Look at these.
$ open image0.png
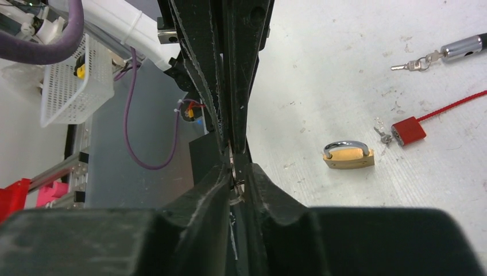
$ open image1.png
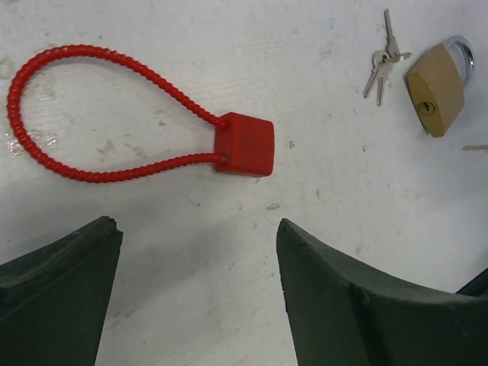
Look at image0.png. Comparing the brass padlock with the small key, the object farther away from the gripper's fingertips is the small key.
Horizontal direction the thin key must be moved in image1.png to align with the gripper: left.
